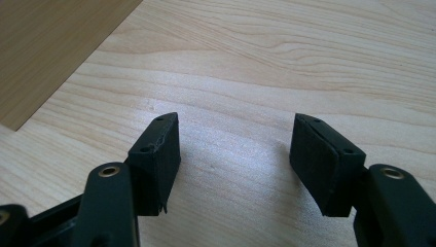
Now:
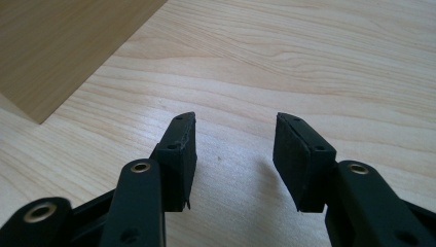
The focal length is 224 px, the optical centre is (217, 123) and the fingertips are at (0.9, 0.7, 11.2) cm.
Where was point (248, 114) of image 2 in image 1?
[244, 115]
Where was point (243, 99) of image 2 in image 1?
[239, 98]
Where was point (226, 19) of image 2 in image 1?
[221, 5]
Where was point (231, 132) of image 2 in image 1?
[226, 135]
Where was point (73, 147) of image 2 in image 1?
[51, 156]
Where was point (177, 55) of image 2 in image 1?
[167, 48]
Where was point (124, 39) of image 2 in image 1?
[109, 32]
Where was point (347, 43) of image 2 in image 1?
[355, 31]
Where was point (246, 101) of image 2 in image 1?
[242, 100]
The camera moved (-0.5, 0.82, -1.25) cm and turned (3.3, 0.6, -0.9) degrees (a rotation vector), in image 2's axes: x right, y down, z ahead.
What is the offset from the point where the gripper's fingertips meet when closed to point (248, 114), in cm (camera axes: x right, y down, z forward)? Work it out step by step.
Same point in image 1: (244, 115)
Lens distortion: small
Without the rotation = (244, 115) rotated by (-3.3, -0.6, 0.9) degrees = (242, 128)
Shift in y = 128 − 114 = 14 px
Pixels from centre = 128 − 123 = 5 px
Depth = (focal length × move down − pixels from centre × move ahead) / shift = (224 × 0.82 − 5 × (-1.25)) / 14 = (183.68 − (-6.25)) / 14 = 189.93 / 14 = 13.6 cm
Right of the camera = (x − centre x) × depth / focal length = (248 − 217) × 13.6 / 224 = 1.9 cm
Down from the camera = (y − centre y) × depth / focal length = (114 − 123) × 13.6 / 224 = -0.5 cm
From the fingertips = (right, down, depth) − fingertips = (1.9, -0.5, 13.6) − (0.9, 0.7, 11.2) = (1.0, -1.2, 2.4) cm
Would the fingertips close on that exact spot? no
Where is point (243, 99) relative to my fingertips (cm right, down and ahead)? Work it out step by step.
Same point in image 1: (239, 98)
Lens distortion: small
Without the rotation = (239, 98) rotated by (-3.3, -0.6, 0.9) degrees = (237, 111)
Shift in y = 111 − 99 = 12 px
Pixels from centre = 111 − 123 = -12 px
Depth = (focal length × move down − pixels from centre × move ahead) / shift = (224 × 0.82 − (-12) × (-1.25)) / 12 = (183.68 − 15) / 12 = 168.68 / 12 = 14.1 cm
Right of the camera = (x − centre x) × depth / focal length = (243 − 217) × 14.1 / 224 = 1.6 cm
Down from the camera = (y − centre y) × depth / focal length = (99 − 123) × 14.1 / 224 = -1.5 cm
From the fingertips = (right, down, depth) − fingertips = (1.6, -1.5, 14.1) − (0.9, 0.7, 11.2) = (0.7, -2.2, 2.9) cm
Would the fingertips close on that exact spot? no
